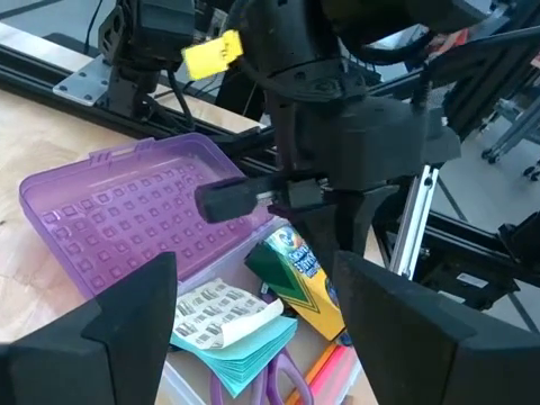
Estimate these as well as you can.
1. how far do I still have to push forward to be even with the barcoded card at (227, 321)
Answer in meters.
0.116
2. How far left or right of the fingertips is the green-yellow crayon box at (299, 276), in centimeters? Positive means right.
5.2
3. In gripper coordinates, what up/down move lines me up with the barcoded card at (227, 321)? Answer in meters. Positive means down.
0.108
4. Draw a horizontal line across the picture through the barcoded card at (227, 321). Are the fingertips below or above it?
above
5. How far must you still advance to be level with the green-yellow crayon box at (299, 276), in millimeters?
170
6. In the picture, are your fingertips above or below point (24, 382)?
above
